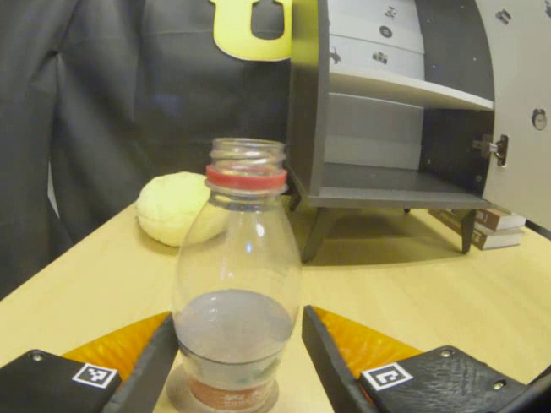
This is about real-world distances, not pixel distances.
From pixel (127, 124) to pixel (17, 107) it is 37.9 cm.
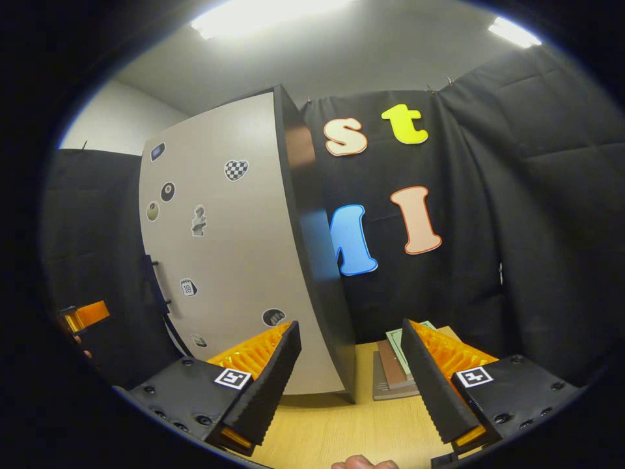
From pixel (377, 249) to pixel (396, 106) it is 84.6 cm.
